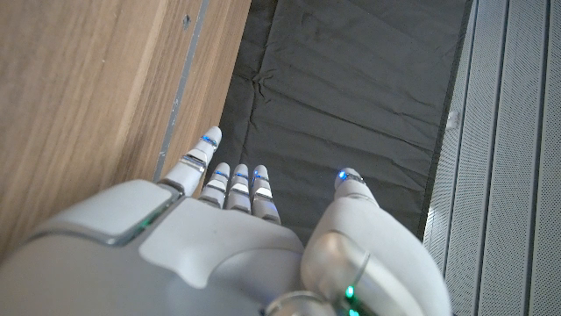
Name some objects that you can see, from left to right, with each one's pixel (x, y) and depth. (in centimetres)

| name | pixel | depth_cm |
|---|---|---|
| brown wooden panel | [138, 157] | 19.5 |
| brown wooden panel | [209, 78] | 35.2 |
| black fabric sheet | [318, 89] | 68.3 |
| gray perforated metal panel | [436, 228] | 142.6 |
| gray perforated metal panel | [469, 215] | 125.9 |

